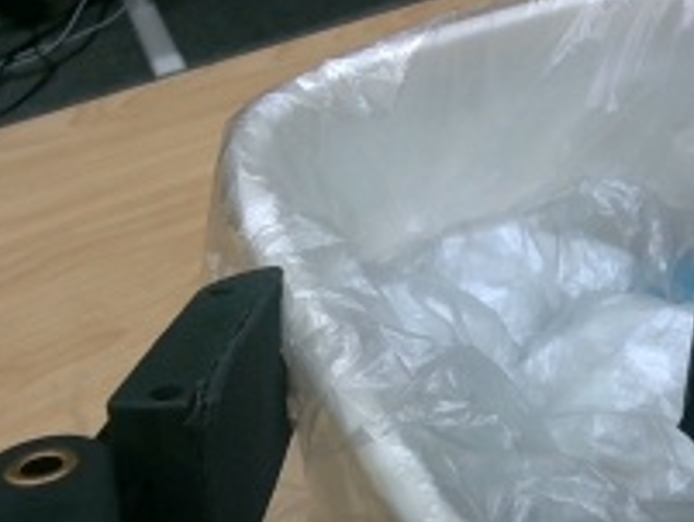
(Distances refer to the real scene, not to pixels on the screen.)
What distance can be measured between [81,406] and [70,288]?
0.068 metres

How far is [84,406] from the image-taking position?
298mm

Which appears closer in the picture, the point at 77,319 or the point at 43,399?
the point at 43,399

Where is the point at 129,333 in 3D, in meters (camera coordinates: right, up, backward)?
(-0.090, -0.031, -0.324)

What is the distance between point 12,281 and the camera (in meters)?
0.355

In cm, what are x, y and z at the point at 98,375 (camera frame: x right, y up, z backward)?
(-9.8, -4.6, -30.9)

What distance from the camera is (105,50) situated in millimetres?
1941

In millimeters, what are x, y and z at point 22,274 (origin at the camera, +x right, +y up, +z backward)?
(-146, -7, -358)

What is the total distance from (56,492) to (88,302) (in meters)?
0.286

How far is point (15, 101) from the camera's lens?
1807mm

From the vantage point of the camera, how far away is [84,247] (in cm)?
36.7

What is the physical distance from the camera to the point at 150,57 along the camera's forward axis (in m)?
1.825

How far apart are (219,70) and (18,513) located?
16.89 inches

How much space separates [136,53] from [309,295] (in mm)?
1937

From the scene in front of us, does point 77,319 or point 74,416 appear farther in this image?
point 77,319

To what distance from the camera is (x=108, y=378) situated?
0.307 metres

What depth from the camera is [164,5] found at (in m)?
2.047

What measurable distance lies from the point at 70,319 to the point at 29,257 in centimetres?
5.1

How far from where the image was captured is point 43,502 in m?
0.066

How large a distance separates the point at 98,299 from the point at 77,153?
0.378 ft
